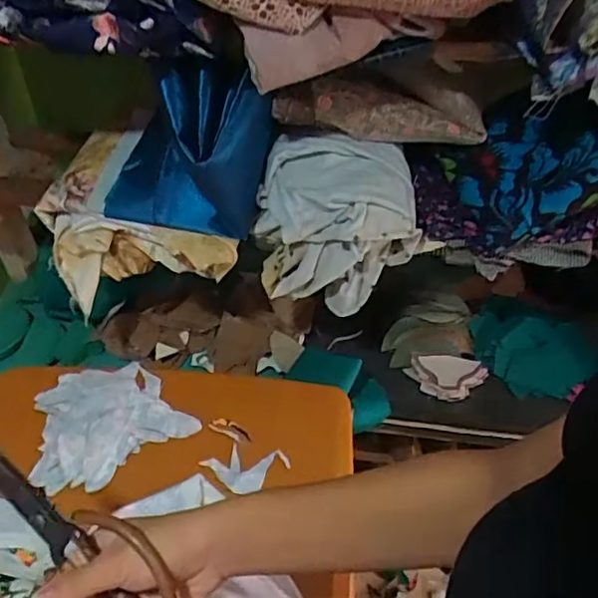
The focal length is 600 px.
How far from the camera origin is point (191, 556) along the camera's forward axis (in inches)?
14.41

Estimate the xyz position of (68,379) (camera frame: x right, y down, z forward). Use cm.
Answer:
(-30.1, 10.5, 78.6)

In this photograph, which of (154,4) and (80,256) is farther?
(80,256)

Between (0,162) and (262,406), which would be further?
(0,162)

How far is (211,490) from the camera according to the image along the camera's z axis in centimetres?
66.8

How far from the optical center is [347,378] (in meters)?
0.802

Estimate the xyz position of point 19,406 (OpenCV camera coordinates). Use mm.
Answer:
(-359, 138, 774)

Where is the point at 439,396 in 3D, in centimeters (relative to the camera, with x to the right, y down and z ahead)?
(20.0, 13.9, 86.2)

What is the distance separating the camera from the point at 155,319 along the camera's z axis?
96.1cm

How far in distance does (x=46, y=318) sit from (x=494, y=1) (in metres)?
0.806

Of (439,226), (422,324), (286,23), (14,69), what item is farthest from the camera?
(14,69)

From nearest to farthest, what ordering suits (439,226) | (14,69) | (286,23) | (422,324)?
(286,23), (439,226), (422,324), (14,69)

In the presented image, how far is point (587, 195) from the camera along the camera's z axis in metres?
0.656

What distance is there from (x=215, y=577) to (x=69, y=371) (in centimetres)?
49.4

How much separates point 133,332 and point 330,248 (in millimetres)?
389

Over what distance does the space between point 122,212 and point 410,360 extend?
1.516 ft

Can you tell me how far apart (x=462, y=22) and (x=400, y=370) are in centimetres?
48.9

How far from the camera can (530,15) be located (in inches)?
22.39

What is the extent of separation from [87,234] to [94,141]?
0.541 feet

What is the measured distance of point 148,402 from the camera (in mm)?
751

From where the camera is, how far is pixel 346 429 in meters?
0.741

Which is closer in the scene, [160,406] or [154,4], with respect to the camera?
[154,4]

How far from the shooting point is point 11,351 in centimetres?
97.7
